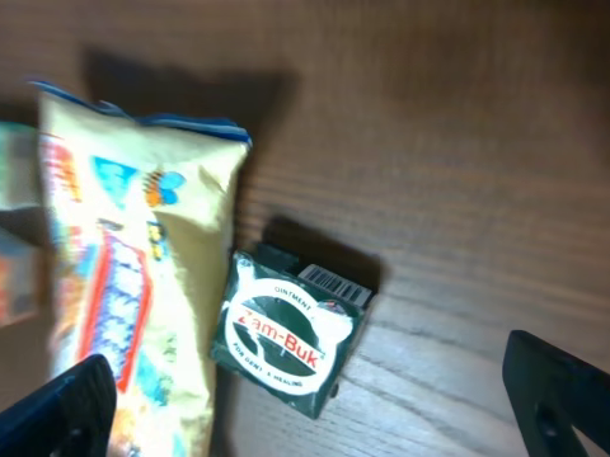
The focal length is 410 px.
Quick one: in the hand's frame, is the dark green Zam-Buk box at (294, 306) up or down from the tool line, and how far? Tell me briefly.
It's 3.5 centimetres down.
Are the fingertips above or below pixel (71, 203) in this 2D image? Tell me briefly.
In the 2D image, the fingertips are below pixel (71, 203).
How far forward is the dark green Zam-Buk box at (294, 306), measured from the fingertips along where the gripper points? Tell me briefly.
Around 7.8 centimetres to go.
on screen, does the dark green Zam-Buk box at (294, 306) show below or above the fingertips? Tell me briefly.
In the picture, the dark green Zam-Buk box at (294, 306) is above the fingertips.
